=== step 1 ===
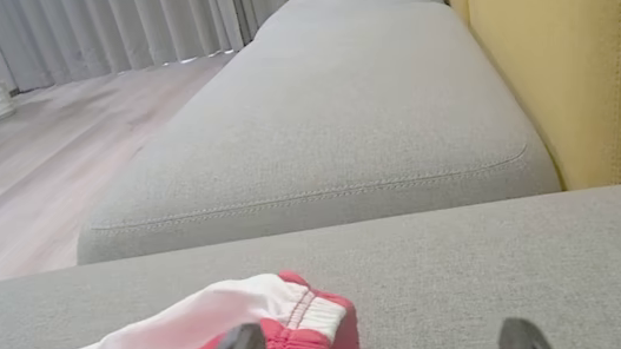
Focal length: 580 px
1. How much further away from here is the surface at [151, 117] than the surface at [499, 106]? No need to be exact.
roughly 2.0 m
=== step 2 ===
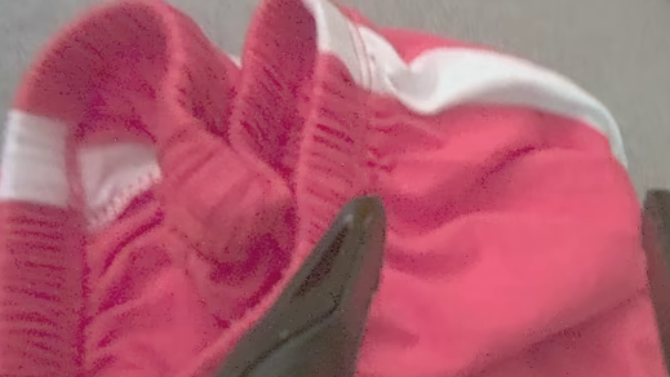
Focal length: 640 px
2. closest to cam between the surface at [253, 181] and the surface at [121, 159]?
the surface at [253, 181]
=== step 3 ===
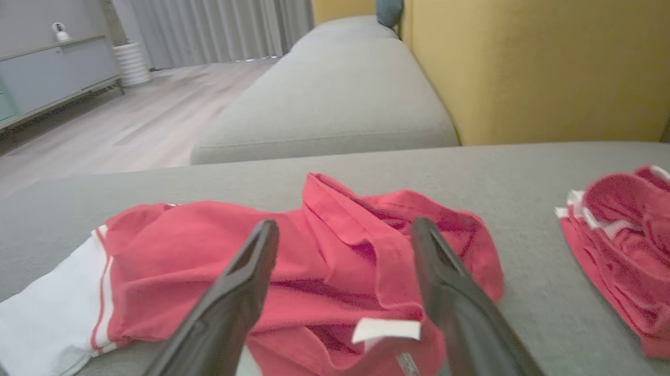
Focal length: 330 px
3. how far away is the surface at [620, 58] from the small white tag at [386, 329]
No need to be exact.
roughly 0.6 m
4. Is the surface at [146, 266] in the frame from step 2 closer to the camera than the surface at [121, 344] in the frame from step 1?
yep
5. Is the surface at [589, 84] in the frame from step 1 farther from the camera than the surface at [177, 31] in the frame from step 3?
nope
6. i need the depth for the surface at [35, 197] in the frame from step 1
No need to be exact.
roughly 2.0 m
